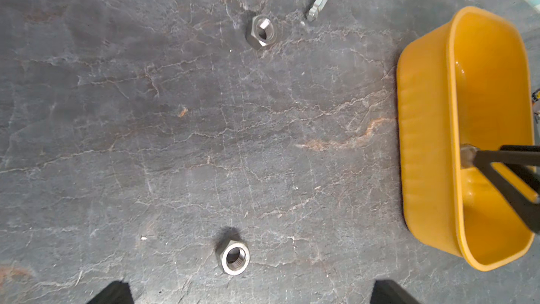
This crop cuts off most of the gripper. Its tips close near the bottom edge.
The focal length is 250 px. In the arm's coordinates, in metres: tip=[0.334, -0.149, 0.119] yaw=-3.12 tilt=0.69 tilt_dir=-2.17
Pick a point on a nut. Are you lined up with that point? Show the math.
Nut: at (260, 32)
Going straight down, the gripper lands at: (186, 237)
Offset right in the picture ~ 0.059 m
Offset up in the picture ~ 0.160 m
Picture right, in the arm's axes = (cos(yaw), sin(yaw)) = (cos(-3.12), sin(-3.12)) = (-1.000, -0.022)
Picture up, in the arm's axes = (-sin(yaw), cos(yaw)) = (0.022, -1.000)
Move = offset right * picture right + offset up * picture up = 0.059 * (-1.000, -0.022) + 0.160 * (0.022, -1.000) = (-0.055, -0.161) m
Target = tip + move = (0.334, -0.149) + (-0.055, -0.161) = (0.279, -0.310) m
Distance to move = sqrt((-0.055)**2 + (-0.161)**2) = 0.170 m
Lined up (within 0.02 m)? 0.170 >= 0.02, so no
